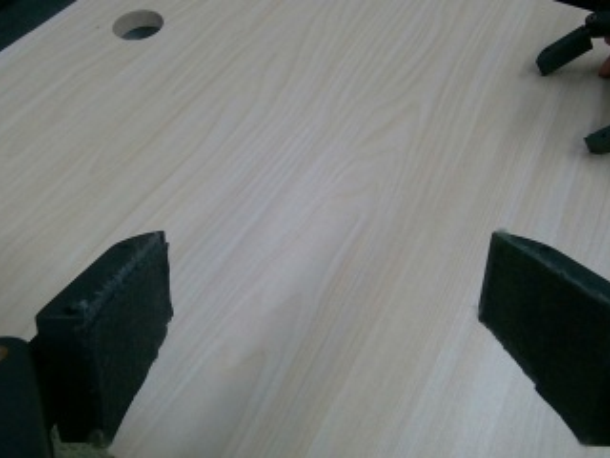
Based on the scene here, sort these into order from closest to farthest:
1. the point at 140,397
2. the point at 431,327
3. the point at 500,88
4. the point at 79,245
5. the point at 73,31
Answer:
the point at 140,397, the point at 431,327, the point at 79,245, the point at 500,88, the point at 73,31

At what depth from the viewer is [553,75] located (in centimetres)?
37.5

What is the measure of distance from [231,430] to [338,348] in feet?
0.245

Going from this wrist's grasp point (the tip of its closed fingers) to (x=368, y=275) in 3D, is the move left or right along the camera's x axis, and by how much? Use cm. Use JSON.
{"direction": "right", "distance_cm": 3.6}

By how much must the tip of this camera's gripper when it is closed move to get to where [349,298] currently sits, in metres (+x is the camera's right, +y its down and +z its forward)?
(0.023, 0.036, 0.148)

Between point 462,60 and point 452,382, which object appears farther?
point 462,60

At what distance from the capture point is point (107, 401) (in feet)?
0.219

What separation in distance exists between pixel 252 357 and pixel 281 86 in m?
0.232

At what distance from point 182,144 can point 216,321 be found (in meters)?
0.149

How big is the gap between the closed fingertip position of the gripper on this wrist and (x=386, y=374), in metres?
0.152

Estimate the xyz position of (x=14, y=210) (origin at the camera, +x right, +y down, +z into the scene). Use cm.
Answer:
(-20.9, -1.3, 28.9)

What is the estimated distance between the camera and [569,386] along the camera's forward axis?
7.4 centimetres

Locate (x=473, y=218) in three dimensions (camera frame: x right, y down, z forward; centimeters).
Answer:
(11.8, -0.7, 29.5)

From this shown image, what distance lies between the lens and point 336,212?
294 millimetres

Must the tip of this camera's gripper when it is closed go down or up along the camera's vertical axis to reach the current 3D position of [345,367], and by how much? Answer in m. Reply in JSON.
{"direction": "down", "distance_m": 0.072}

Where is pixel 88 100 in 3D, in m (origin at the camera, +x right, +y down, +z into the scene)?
(-0.186, -0.111, 0.348)

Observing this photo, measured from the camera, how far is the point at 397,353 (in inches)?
9.67

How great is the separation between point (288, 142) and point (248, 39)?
0.137 m

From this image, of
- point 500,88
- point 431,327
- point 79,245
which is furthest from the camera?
point 500,88

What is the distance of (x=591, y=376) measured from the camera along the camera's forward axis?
69mm

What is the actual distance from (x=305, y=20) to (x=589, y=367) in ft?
1.353

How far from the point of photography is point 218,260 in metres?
0.272

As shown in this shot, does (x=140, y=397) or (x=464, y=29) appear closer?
(x=140, y=397)

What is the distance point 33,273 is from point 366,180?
0.238m

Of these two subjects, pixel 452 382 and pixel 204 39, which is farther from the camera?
pixel 204 39

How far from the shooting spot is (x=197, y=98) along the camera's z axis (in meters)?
0.351

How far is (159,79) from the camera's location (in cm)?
36.2
